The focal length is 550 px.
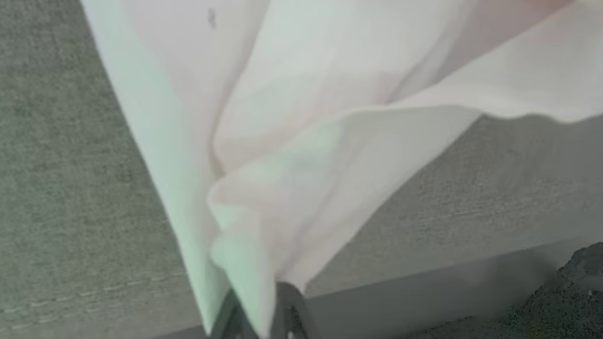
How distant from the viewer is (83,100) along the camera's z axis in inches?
5.31

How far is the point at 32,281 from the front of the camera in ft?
0.47

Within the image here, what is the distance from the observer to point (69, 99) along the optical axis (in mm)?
134

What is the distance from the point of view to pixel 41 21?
0.421ft

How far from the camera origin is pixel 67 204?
140 millimetres

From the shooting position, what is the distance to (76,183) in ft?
0.46

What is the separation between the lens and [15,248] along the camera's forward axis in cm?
13.9

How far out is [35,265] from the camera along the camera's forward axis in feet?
0.47
